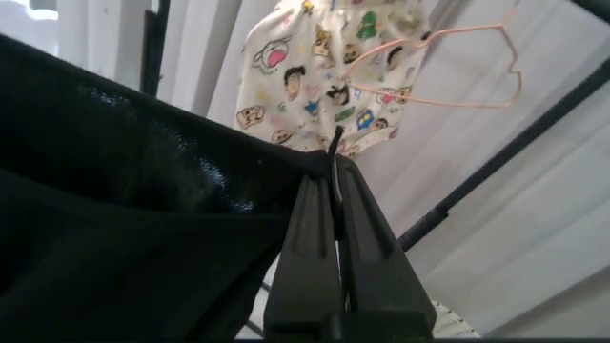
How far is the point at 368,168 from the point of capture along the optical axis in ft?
3.185

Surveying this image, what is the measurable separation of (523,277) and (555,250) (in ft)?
0.415

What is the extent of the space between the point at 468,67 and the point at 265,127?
0.519m

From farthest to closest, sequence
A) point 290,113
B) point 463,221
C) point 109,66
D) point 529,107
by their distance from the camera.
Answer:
1. point 109,66
2. point 463,221
3. point 529,107
4. point 290,113

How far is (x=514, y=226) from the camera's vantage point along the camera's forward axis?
841 mm

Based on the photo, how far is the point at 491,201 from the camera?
84.5 centimetres

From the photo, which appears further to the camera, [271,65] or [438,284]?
[438,284]

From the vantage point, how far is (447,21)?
724 mm

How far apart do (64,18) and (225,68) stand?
0.721 meters

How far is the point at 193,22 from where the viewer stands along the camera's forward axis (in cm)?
102.2

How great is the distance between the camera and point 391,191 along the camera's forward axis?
972 millimetres

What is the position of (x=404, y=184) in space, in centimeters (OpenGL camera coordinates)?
(31.1, -4.3, -94.0)

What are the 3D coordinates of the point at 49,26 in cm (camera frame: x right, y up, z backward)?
(-103.2, 58.5, -124.2)

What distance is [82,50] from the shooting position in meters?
1.231

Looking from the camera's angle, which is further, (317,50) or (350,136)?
(350,136)

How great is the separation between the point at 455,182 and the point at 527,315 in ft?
1.725

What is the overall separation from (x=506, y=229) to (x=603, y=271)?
0.868 ft

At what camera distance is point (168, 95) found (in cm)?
120.9

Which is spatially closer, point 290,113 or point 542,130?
point 542,130

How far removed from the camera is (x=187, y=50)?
108.8 cm

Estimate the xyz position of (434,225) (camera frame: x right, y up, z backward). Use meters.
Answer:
(0.249, -0.105, -0.582)

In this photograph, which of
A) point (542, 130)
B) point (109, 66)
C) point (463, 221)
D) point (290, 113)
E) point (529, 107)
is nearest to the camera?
point (542, 130)

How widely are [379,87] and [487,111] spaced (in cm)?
34.3
